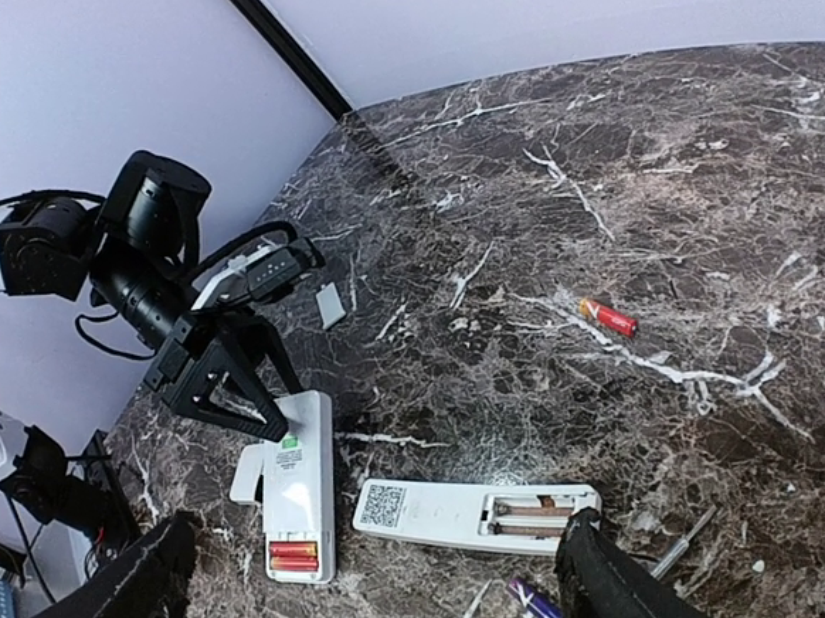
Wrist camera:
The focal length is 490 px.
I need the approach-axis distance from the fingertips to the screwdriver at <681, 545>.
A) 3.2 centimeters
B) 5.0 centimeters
B) 5.0 centimeters
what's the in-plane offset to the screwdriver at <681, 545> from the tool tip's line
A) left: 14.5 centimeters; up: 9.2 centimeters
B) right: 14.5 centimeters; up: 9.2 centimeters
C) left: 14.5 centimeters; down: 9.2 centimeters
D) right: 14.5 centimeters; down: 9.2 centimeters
D) right: 14.5 centimeters; down: 9.2 centimeters
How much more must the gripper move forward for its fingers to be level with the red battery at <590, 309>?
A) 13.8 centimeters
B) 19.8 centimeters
B) 19.8 centimeters
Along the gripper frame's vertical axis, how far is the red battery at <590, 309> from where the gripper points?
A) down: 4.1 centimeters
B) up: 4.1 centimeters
A) down: 4.1 centimeters
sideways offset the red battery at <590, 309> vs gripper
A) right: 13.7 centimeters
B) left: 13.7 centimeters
A) right: 13.7 centimeters
